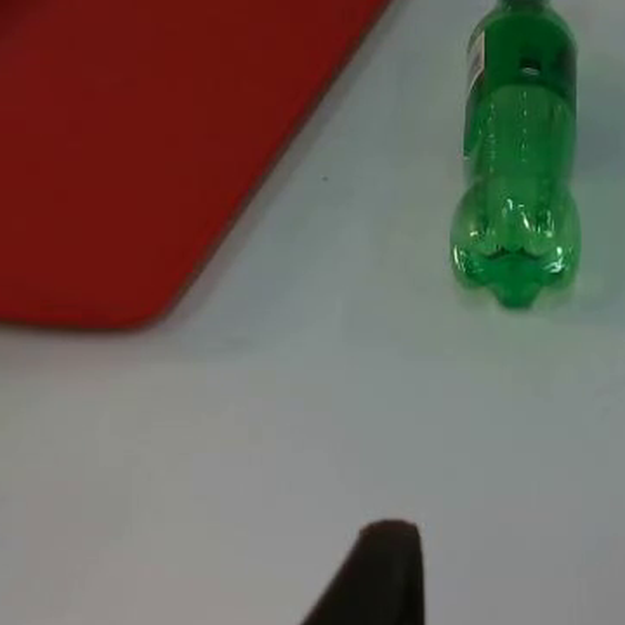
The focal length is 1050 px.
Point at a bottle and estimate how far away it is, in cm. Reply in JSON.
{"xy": [514, 228], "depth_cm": 47.4}
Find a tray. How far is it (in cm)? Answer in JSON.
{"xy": [120, 77], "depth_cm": 63.3}
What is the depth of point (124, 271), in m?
0.530
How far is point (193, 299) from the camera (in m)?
0.519
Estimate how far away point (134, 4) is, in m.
0.680
